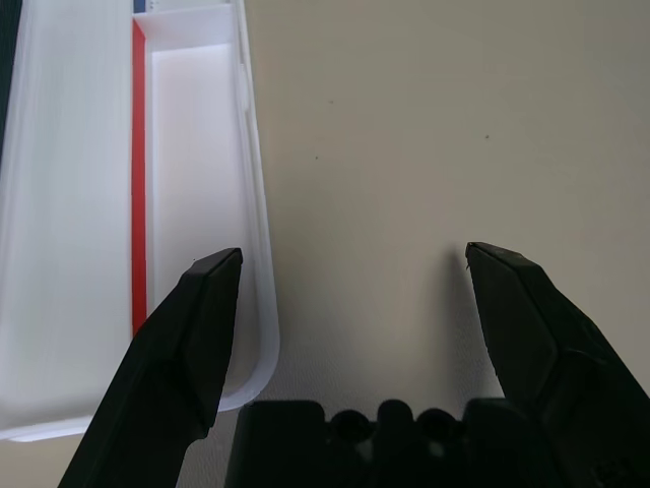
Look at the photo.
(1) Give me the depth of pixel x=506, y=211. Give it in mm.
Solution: It's 135 mm away.
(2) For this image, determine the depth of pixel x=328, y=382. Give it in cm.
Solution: It's roughly 12.1 cm from the lens.
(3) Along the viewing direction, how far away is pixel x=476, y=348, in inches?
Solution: I'd estimate 4.8 in.
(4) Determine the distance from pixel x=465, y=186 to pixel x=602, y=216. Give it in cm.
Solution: I get 4.8 cm.
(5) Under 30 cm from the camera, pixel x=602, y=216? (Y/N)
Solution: Y
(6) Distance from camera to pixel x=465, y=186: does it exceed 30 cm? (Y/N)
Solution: N
